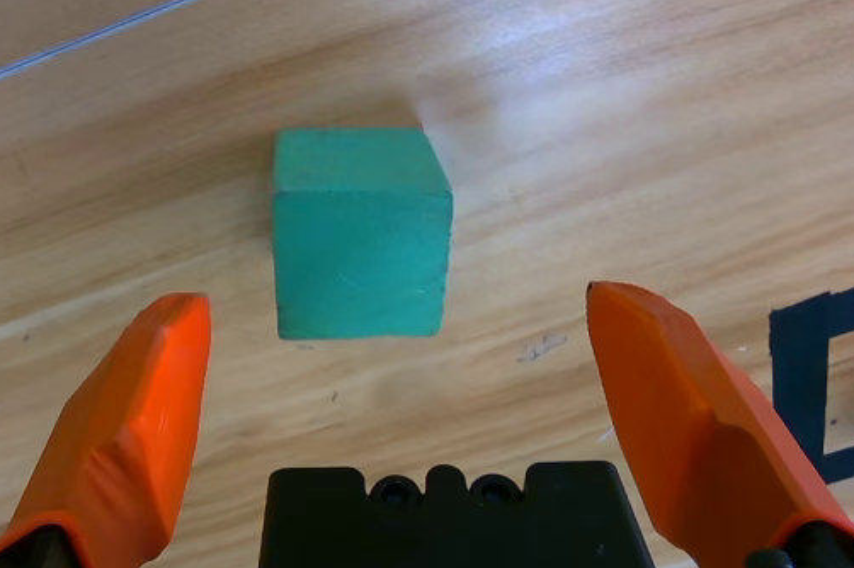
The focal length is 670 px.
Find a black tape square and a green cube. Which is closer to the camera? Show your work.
Black tape square: at (820, 374), depth ≈ 24.0 cm
Green cube: at (361, 230), depth ≈ 15.0 cm
Compare the depths: 15.0 < 24.0
Closer to the camera: green cube
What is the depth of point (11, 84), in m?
0.167
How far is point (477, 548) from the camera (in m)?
0.069
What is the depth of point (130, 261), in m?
0.196
